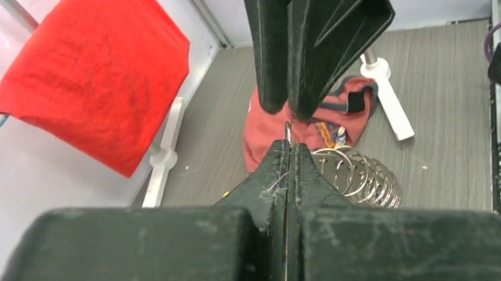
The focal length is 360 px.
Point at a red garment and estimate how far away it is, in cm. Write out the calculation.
Position in the image: (96, 77)
Edge pixels: (41, 25), (173, 99)
Size in pixels = √((173 − 41)² + (99 − 25)²) = 151 px
True size ≈ 25.3 cm
Depth = focal length × true size / size in pixels = 360 × 25.3 / 151 = 60.3 cm
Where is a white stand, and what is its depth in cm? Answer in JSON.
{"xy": [375, 68], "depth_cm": 71.6}
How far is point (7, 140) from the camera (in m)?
0.607
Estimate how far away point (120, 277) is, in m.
0.031
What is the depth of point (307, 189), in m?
0.093
